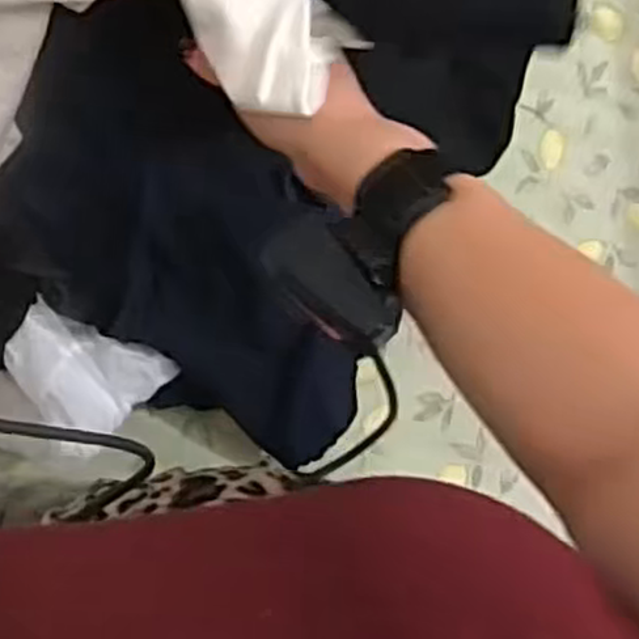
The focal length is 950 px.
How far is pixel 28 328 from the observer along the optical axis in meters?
0.67

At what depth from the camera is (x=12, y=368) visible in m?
0.66

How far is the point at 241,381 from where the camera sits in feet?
2.29

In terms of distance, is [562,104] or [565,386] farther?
[562,104]

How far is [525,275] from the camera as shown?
1.236ft

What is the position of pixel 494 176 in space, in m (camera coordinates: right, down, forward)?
(0.140, -0.117, 0.795)

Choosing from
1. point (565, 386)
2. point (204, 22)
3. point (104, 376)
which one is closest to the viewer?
point (565, 386)

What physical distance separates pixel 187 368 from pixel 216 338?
0.04m

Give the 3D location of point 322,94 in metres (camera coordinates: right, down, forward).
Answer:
(0.001, -0.108, 0.458)

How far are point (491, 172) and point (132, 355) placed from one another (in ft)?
1.08

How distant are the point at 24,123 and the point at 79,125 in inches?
1.43

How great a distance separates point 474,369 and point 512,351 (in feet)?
0.08

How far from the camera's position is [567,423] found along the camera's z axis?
35.8 cm

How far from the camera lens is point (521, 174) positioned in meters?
0.79

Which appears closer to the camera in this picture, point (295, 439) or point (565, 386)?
point (565, 386)

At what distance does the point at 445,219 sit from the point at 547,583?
191mm

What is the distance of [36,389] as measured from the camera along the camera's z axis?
0.66 metres

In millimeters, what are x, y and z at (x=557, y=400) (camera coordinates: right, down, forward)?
(86, 30, 361)

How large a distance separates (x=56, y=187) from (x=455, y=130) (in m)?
0.32

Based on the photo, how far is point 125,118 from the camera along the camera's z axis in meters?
0.62

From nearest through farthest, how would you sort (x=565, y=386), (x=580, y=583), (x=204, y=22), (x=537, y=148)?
(x=580, y=583), (x=565, y=386), (x=204, y=22), (x=537, y=148)

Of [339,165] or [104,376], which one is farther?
[104,376]

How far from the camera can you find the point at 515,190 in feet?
2.61
